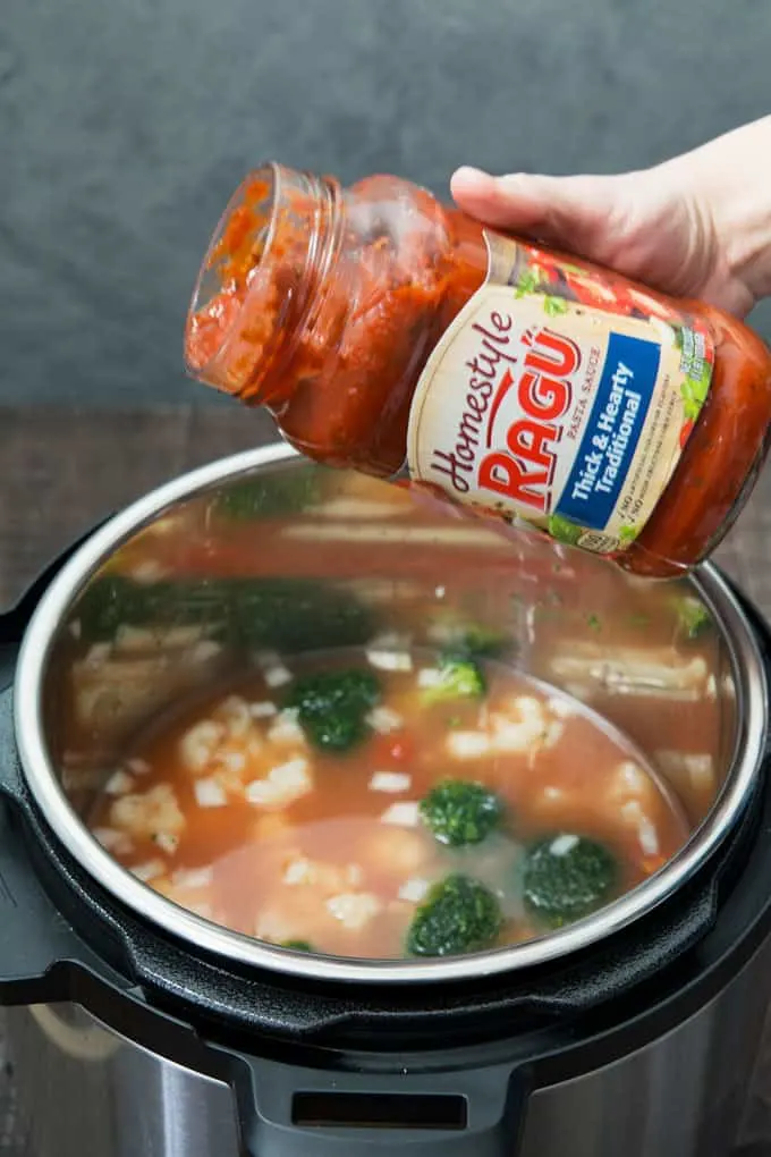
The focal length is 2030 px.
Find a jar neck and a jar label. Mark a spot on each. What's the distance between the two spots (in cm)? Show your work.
Jar neck: pixel (261, 283), depth ≈ 58.4 cm
Jar label: pixel (559, 399), depth ≈ 58.1 cm
Gap across the image ≈ 9.2 cm
Depth gap = 58.4 − 58.1 = 0.3 cm
Total distance = √(gap across the image² + depth gap²) = √(9.2² + 0.3²) = 9.2 cm
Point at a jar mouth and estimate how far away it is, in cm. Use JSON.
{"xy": [230, 278], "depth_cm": 60.5}
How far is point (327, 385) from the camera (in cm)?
58.9
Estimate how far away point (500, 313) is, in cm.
57.9
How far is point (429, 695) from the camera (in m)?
0.833
